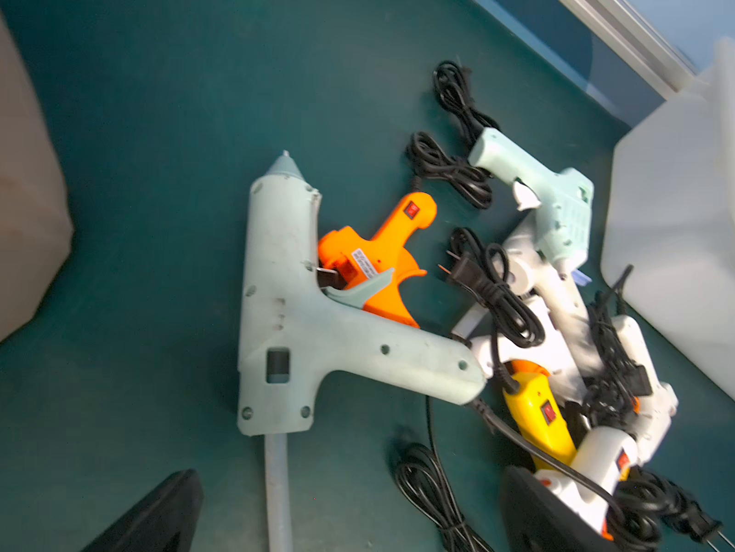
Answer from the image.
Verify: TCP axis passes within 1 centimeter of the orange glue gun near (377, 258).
no
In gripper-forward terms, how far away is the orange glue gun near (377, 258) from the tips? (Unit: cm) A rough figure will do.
about 13 centimeters
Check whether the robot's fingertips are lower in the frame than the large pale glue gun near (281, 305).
yes
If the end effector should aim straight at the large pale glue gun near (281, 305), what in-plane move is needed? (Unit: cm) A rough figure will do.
4 centimeters left and 1 centimeter up
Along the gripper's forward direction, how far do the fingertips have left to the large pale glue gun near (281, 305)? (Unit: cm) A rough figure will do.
about 7 centimeters
